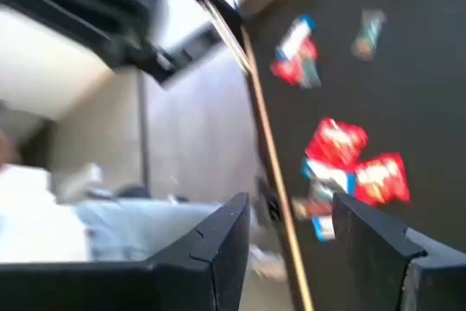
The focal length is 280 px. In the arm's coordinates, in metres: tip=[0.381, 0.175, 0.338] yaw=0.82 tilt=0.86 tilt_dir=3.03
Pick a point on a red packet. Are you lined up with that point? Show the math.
Red packet: pixel (382, 187)
Spot straight below the gripper: (421, 229)
Gap right in the picture ≈ -0.040 m
Gap up in the picture ≈ 0.061 m
Picture right, in the arm's axes = (cos(yaw), sin(yaw)) = (cos(0.82), sin(0.82)) = (0.682, 0.731)
Picture up, in the arm's axes = (-sin(yaw), cos(yaw)) = (-0.731, 0.682)
Move = gap right × picture right + gap up × picture up = -0.040 × (0.682, 0.731) + 0.061 × (-0.731, 0.682) = (-0.072, 0.012) m
Goal = tip + move = (0.381, 0.175) + (-0.072, 0.012) = (0.309, 0.187) m
Length of the move = √((-0.072)² + 0.012²) = 0.073 m
Lined up (within 0.02 m)? 0.073 ≥ 0.02, so no
